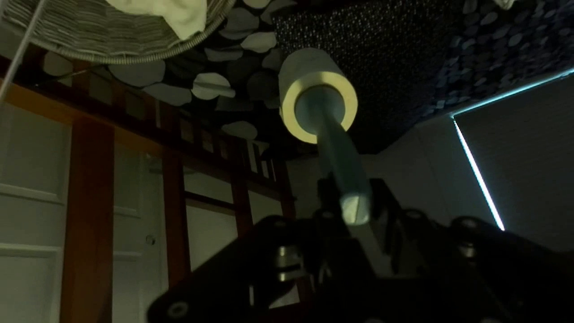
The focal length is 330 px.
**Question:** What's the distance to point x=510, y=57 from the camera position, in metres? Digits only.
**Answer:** 1.080

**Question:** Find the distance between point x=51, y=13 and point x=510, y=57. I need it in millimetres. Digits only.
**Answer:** 1230

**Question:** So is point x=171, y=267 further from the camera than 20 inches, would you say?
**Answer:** yes

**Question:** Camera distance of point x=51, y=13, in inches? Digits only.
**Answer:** 15.2

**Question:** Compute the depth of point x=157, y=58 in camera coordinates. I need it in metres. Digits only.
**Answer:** 0.435

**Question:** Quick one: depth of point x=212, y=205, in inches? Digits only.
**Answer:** 44.7

